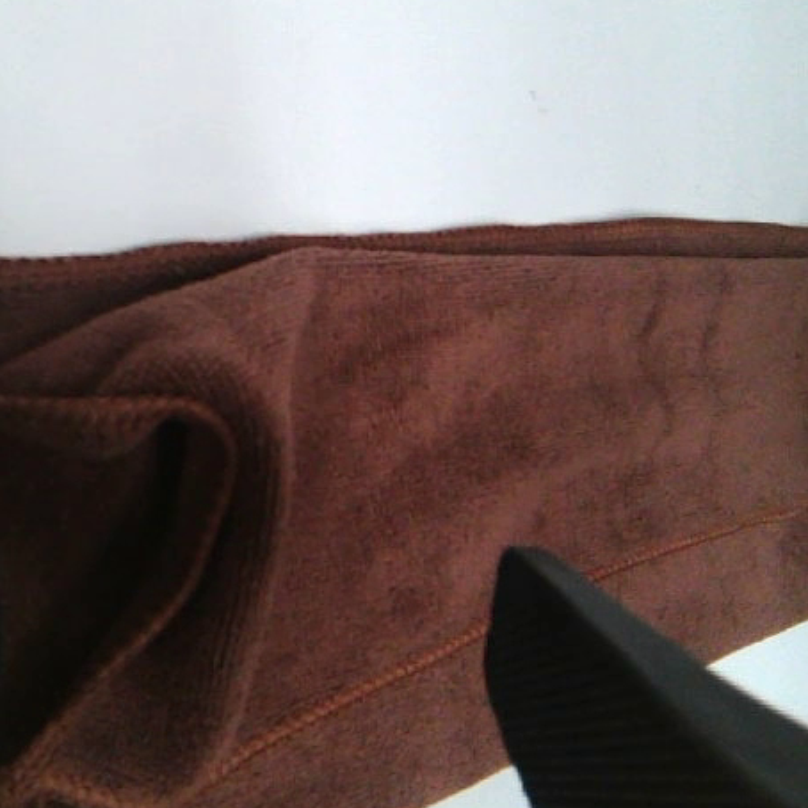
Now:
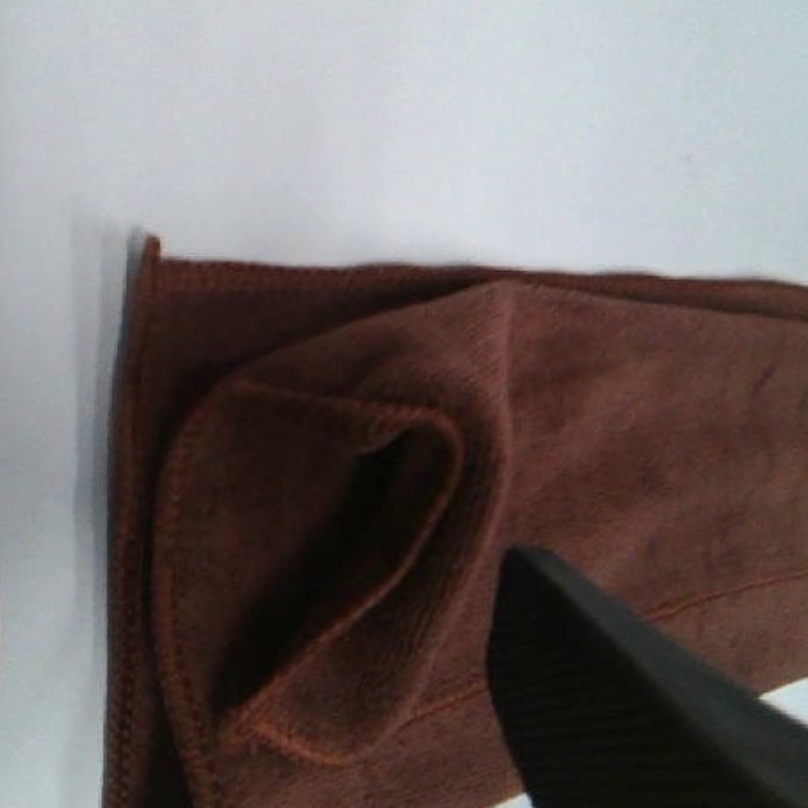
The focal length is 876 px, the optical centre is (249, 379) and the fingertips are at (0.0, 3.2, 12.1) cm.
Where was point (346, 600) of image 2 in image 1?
[129, 627]
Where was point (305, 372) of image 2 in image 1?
[45, 375]
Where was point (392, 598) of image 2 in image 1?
[183, 617]
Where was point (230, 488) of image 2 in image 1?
out of view
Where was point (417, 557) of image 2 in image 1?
[204, 567]
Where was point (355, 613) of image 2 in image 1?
[139, 640]
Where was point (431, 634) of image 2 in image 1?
[232, 651]
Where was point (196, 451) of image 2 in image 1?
out of view
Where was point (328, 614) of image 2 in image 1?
[111, 645]
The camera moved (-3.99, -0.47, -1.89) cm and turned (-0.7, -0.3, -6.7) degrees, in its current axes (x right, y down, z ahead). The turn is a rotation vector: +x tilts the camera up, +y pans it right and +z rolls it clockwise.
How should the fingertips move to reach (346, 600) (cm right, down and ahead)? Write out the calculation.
Match in image 1: (129, 627)
Lens distortion: small
Corrected for the turn = (129, 627) rotated by (0.7, 0.3, 6.7) degrees = (107, 600)
Disparity in x = 107 - 346 = -239 px
Pixels from centre = 107 - 249 = -142 px
Depth = (focal length * move right - pixels from centre * move ahead) / disparity = (876 * (-3.99) - (-142) * (-1.89)) / (-239) = (-3495.24 - 268.38) / (-239) = -3763.62 / (-239) = 15.7 cm
Right of the camera = (x - centre x) * depth / focal length = (346 - 249) * 15.7 / 876 = 1.7 cm
Down from the camera = (y - centre y) * depth / focal length = (600 - 379) * 15.7 / 876 = 4.0 cm
Offset = (right, down, depth) - fingertips = (1.7, 4.0, 15.7) - (0.0, 3.2, 12.1) = (1.7, 0.8, 3.6) cm
Between the fingers? no
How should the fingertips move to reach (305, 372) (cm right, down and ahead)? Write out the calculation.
Match in image 1: (45, 375)
Lens distortion: small
Corrected for the turn = (45, 375) rotated by (0.7, 0.3, 6.7) degrees = (52, 341)
Disparity in x = 52 - 305 = -253 px
Pixels from centre = 52 - 249 = -197 px
Depth = (focal length * move right - pixels from centre * move ahead) / disparity = (876 * (-3.99) - (-197) * (-1.89)) / (-253) = (-3495.24 - 372.33) / (-253) = -3867.57 / (-253) = 15.3 cm
Right of the camera = (x - centre x) * depth / focal length = (305 - 249) * 15.3 / 876 = 1.0 cm
Down from the camera = (y - centre y) * depth / focal length = (372 - 379) * 15.3 / 876 = -0.1 cm
Offset = (right, down, depth) - fingertips = (1.0, -0.1, 15.3) - (0.0, 3.2, 12.1) = (1.0, -3.3, 3.2) cm
Between the fingers? no
